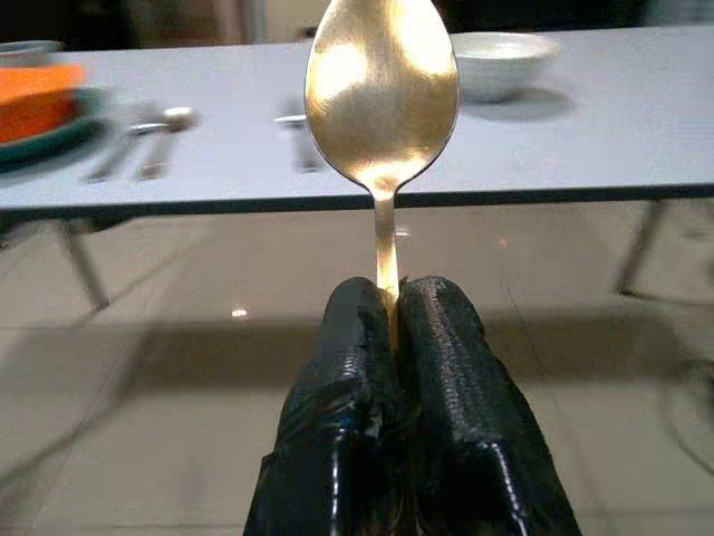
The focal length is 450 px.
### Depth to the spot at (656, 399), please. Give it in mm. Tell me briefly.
The z-distance from the camera to the spot at (656, 399) is 925 mm.

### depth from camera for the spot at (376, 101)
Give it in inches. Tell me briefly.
Looking through the camera, the spot at (376, 101) is about 4.6 in away.

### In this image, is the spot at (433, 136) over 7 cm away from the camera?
yes

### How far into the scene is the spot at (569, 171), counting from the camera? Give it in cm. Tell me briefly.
The spot at (569, 171) has a depth from the camera of 39.1 cm.

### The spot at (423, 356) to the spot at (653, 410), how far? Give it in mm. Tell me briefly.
The straight-line distance between the spot at (423, 356) and the spot at (653, 410) is 1060 mm.

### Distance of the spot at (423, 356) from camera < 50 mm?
no

